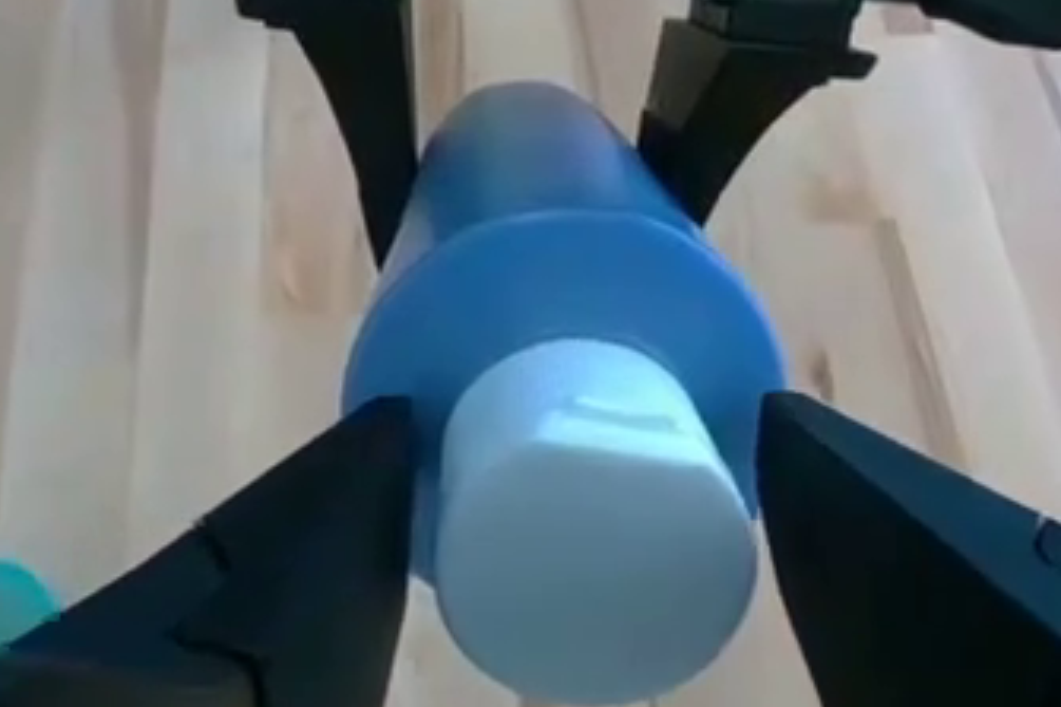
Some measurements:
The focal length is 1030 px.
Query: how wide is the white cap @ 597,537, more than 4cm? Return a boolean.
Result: false
